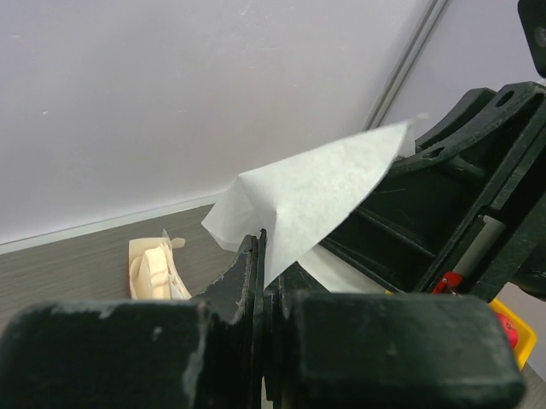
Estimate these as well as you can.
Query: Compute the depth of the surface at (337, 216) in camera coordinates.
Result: 129 millimeters
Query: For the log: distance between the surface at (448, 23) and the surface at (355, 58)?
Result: 199 millimeters
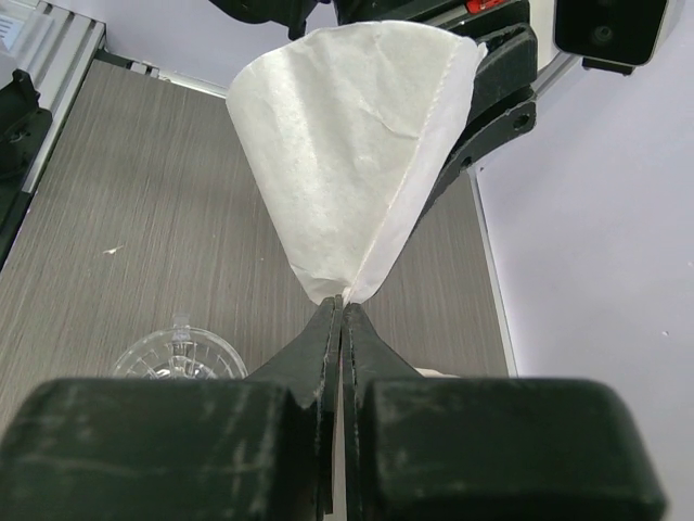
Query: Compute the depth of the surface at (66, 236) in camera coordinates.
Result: 509 millimeters
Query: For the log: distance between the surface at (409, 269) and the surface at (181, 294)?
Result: 355 millimeters
